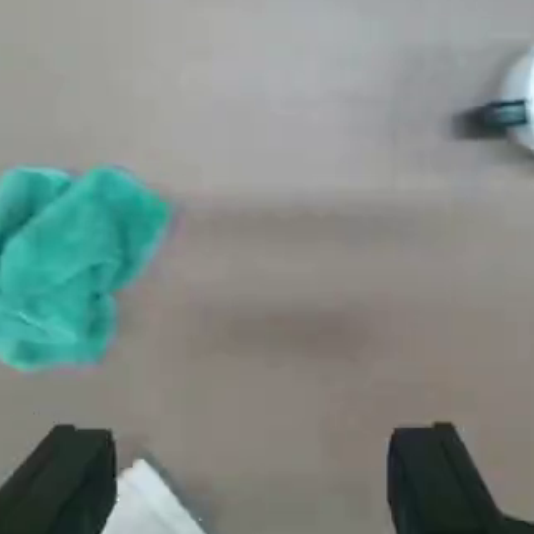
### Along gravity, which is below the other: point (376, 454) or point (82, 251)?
Point (376, 454)

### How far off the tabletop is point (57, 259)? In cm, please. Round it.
5 centimeters

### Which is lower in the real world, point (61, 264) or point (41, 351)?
Point (41, 351)

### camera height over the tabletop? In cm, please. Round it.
49 centimeters

